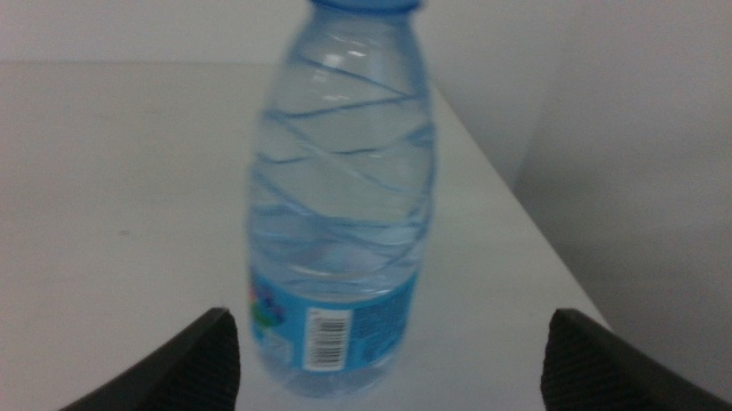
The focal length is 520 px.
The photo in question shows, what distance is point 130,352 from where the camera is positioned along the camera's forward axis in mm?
216

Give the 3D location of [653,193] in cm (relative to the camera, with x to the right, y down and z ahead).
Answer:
(23.5, -0.9, 42.5)

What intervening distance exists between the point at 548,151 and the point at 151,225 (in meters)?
0.43

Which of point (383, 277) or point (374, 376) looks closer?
point (383, 277)

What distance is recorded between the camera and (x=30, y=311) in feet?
0.75

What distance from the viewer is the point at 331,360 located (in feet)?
0.60

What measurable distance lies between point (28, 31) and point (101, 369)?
1.087ft

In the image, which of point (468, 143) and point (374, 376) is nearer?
point (374, 376)

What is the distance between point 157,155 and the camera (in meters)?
0.34

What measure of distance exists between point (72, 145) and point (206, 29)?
16.3 centimetres

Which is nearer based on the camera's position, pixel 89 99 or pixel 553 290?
pixel 553 290

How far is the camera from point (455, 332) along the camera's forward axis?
247mm

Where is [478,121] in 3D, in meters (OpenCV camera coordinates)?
(0.123, -0.091, 0.565)

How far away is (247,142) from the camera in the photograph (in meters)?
0.37

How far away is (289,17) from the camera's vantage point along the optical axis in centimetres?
45.1

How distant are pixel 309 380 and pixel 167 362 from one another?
125 millimetres

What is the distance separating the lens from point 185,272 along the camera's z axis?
0.26 m

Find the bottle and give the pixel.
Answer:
(344, 194)
